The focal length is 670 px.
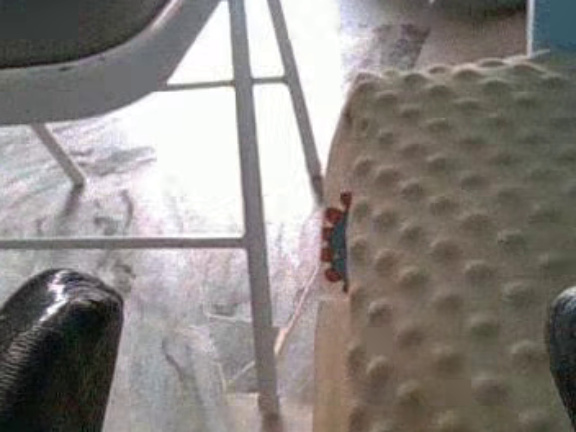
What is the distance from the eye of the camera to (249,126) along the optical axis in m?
0.635

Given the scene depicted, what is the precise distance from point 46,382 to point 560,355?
0.238 ft

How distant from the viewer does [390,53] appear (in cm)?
122.6

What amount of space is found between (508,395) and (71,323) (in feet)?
0.513

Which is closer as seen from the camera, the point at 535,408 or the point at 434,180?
the point at 535,408

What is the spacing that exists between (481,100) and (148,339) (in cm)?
60.2

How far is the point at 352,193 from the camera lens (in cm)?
30.1

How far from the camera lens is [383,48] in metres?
1.238

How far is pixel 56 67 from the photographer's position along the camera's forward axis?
47.0 cm

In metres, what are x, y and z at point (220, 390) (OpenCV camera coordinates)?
(-0.077, 0.199, 0.748)

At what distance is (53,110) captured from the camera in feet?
1.578

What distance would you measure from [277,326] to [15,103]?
0.421 m

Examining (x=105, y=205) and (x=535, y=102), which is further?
(x=105, y=205)

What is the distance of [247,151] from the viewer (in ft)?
2.110

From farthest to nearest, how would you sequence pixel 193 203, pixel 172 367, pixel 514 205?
pixel 193 203
pixel 172 367
pixel 514 205

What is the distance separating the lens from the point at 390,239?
0.873 ft

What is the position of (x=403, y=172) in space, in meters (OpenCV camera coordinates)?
(0.050, -0.018, 0.293)

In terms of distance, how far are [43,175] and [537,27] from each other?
934 millimetres

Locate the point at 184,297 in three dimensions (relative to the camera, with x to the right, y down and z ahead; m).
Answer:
(-0.133, 0.105, 0.857)

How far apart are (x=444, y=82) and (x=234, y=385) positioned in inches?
20.00

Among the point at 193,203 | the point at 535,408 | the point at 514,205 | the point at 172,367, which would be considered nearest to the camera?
the point at 535,408

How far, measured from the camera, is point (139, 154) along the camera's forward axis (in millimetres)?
1109

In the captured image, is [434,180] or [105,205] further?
[105,205]
